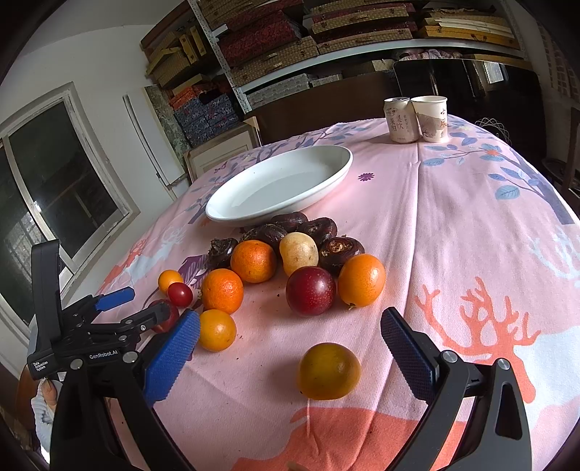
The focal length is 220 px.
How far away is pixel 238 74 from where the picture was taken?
1.015 meters

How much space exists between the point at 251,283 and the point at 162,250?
10.63 inches

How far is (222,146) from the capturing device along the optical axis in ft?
4.355

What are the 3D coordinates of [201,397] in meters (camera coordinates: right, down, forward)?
(-0.073, 0.121, 0.139)

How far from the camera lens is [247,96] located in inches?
45.58

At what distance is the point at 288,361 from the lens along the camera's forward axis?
147 mm

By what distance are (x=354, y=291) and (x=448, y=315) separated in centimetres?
7.3

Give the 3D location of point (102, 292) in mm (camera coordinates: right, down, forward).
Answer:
(-422, 101, 356)

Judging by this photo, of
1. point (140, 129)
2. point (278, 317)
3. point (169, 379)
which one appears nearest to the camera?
point (169, 379)

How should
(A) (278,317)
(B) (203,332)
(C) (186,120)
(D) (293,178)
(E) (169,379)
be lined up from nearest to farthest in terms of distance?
(E) (169,379) < (B) (203,332) < (A) (278,317) < (D) (293,178) < (C) (186,120)

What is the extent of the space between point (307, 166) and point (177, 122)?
1.597 metres

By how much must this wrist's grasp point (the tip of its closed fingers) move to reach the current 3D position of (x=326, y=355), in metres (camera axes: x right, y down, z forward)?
(0.018, 0.024, -0.015)

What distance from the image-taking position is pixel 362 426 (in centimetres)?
9.3

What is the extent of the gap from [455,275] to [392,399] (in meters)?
0.106

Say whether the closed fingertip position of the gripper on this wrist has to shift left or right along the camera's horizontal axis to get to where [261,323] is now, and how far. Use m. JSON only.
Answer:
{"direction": "left", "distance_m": 0.028}

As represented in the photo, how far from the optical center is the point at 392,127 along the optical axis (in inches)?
14.18

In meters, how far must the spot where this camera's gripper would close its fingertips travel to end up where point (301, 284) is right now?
0.033

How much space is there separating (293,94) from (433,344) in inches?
52.75

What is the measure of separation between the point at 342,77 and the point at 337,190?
123.4cm

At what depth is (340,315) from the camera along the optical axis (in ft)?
0.535

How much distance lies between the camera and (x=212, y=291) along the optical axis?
18.6cm

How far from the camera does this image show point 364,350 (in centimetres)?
13.4

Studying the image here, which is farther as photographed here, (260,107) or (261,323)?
(260,107)

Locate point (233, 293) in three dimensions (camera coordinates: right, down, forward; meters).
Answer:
(-0.052, 0.041, 0.191)

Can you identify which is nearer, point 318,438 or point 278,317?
point 318,438

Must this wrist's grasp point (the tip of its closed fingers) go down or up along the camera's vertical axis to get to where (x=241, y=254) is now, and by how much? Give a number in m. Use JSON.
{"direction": "up", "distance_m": 0.029}

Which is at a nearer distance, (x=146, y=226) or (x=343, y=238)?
(x=343, y=238)
